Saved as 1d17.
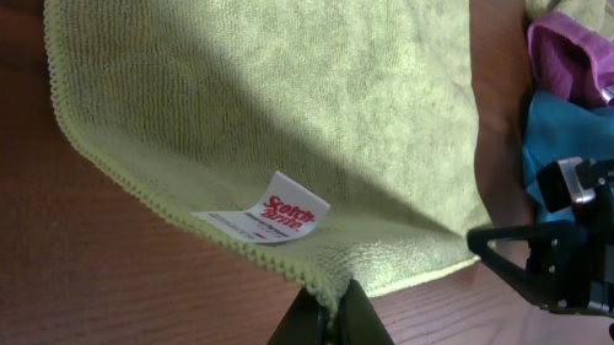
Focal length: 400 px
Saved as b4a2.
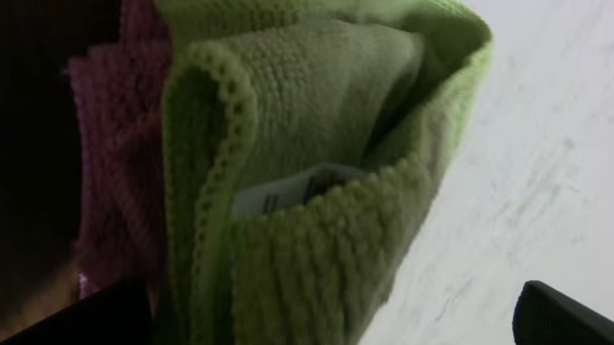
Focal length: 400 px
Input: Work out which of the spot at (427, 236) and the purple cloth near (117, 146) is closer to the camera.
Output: purple cloth near (117, 146)
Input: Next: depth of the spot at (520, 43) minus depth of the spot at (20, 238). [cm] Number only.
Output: 13.8
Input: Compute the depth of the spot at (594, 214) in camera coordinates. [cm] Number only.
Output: 28.5
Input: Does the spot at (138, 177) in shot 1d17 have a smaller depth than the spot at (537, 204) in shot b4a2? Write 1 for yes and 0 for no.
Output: 1
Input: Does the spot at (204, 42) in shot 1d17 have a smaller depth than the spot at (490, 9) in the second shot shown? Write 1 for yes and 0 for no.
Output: 1
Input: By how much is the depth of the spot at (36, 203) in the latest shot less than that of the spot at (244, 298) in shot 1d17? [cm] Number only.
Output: 9.2
